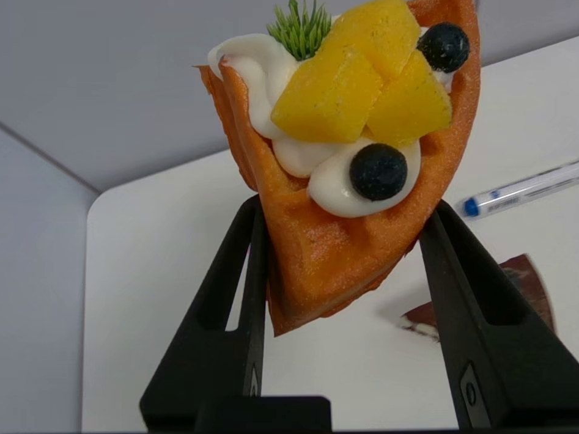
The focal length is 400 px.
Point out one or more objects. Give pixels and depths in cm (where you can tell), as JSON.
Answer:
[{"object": "chocolate cake slice", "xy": [522, 285]}, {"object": "blue-capped marker", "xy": [556, 178], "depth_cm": 29.6}]

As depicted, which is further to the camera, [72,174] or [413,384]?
[72,174]

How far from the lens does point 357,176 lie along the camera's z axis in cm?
9.6

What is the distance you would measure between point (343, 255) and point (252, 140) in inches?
1.63

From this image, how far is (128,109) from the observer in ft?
1.159

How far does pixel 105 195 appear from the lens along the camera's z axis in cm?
42.4

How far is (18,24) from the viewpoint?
27.7 cm

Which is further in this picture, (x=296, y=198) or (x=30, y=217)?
(x=30, y=217)

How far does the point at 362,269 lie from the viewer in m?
0.108

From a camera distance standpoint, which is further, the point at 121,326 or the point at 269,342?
the point at 121,326

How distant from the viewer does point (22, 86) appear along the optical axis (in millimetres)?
317

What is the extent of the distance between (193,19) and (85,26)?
2.88 inches

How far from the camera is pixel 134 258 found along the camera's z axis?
38.1cm

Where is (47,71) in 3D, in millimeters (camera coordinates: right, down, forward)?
(-182, -109, 310)

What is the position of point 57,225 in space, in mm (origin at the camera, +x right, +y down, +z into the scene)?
(-211, 8, 374)

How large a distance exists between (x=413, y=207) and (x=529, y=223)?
0.246m

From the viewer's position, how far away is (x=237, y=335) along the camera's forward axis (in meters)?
0.084

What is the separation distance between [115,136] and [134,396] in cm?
22.9
